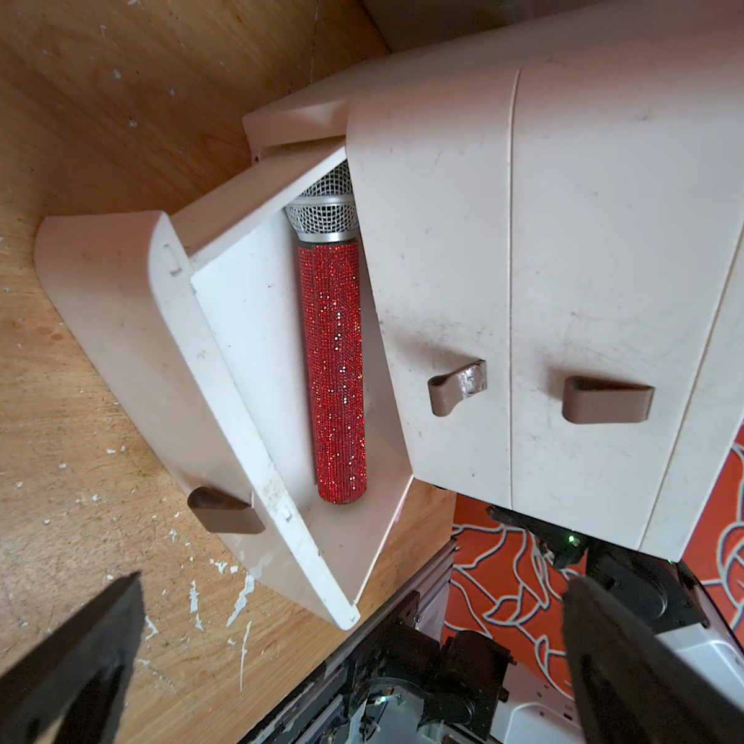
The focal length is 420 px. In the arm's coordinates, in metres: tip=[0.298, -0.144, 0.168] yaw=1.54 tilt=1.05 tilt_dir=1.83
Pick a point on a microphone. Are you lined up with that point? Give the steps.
Microphone: pixel (331, 367)
Going straight down, the gripper lands at: (30, 449)
Error right in the image ≈ 0.160 m
Error up in the image ≈ 0.006 m
Image right, in the arm's axes = (cos(yaw), sin(yaw)) = (cos(1.54), sin(1.54)) = (0.031, 1.000)
Image up, in the arm's axes = (-sin(yaw), cos(yaw)) = (-1.000, 0.031)
Move = error right × image right + error up × image up = 0.160 × (0.031, 1.000) + 0.006 × (-1.000, 0.031) = (-0.001, 0.160) m
Goal = tip + move = (0.298, -0.144) + (-0.001, 0.160) = (0.297, 0.016) m
Length of the move = √((-0.001)² + 0.160²) = 0.160 m
Lined up (within 0.02 m)? 0.160 ≥ 0.02, so no
